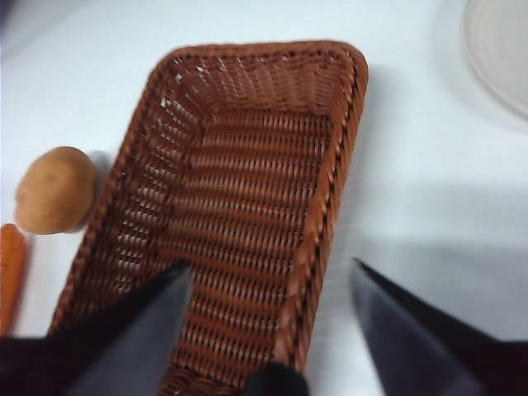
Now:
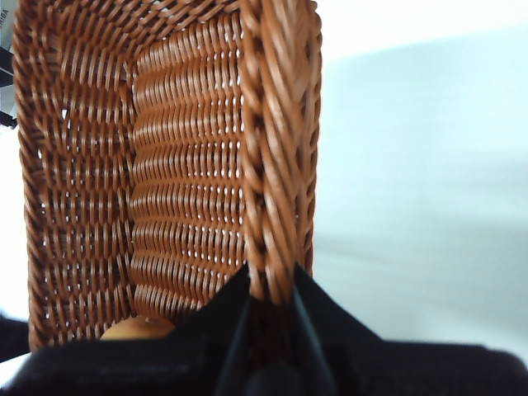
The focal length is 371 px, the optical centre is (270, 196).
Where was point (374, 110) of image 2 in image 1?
hidden
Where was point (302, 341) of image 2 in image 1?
on the gripper
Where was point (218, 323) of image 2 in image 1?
on the gripper
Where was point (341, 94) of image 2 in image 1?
hidden
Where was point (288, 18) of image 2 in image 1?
moved
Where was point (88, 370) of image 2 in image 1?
on the gripper
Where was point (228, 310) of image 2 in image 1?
on the gripper
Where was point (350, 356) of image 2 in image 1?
on the gripper
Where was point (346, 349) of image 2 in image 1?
on the gripper
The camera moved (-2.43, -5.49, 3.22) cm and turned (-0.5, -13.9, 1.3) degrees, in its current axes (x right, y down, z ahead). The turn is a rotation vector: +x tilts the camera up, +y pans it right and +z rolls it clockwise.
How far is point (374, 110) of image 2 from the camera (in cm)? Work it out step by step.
Match in image 1: hidden, so can't triangulate
Depth ≈ 34.7 cm
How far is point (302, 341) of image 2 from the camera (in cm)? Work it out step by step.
Match in image 1: it moves with the camera, so can't triangulate
Depth ≈ 9.8 cm
